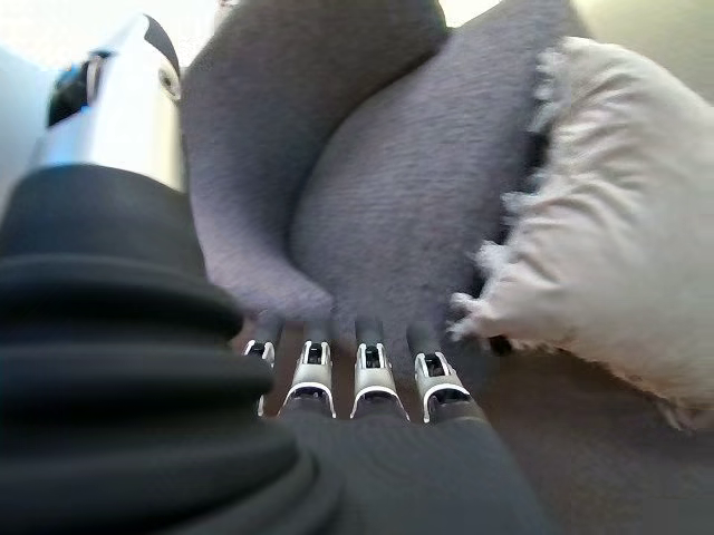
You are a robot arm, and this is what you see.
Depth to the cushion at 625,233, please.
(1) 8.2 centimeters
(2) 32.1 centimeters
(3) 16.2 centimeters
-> (2) 32.1 centimeters
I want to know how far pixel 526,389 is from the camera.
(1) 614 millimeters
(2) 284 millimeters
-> (1) 614 millimeters
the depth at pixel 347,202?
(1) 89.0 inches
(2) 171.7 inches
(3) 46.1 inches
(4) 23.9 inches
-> (4) 23.9 inches
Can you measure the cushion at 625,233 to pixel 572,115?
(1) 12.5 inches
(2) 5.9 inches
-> (2) 5.9 inches
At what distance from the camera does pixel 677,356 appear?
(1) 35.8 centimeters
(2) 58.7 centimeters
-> (1) 35.8 centimeters
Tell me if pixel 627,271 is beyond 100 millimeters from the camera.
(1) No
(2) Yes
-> (2) Yes
